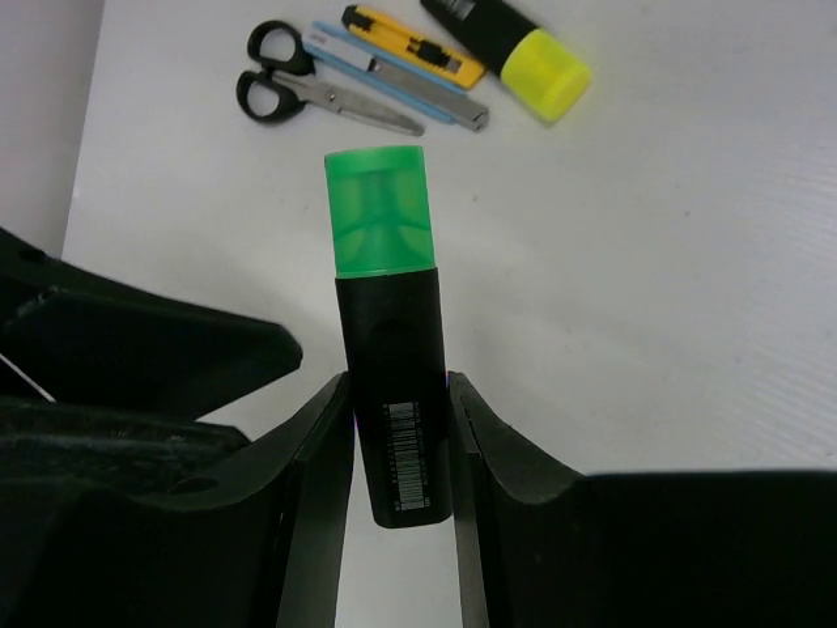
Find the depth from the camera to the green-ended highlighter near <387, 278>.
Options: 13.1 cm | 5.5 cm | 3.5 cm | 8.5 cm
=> 13.1 cm
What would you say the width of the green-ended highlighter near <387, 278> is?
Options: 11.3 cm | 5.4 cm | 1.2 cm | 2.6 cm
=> 2.6 cm
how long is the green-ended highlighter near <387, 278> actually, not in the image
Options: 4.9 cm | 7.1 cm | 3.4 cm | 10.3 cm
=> 10.3 cm
